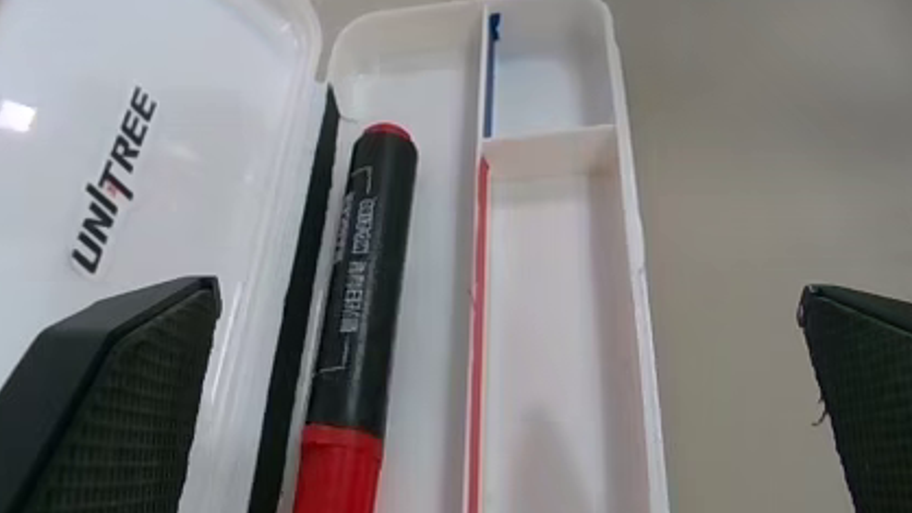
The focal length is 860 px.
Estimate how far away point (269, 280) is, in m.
0.20
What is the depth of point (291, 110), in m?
0.23
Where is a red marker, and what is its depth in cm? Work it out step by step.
Position in the image: (348, 415)
Edge pixels: (317, 357), (388, 367)
Apparent span = sqrt((388 - 317)^2 + (367 - 357)^2) = 72 px
Physical span: about 1.7 cm
Depth = focal length * physical span / apparent span = 860 * 1.7 / 72 = 20.3 cm
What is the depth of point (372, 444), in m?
0.19
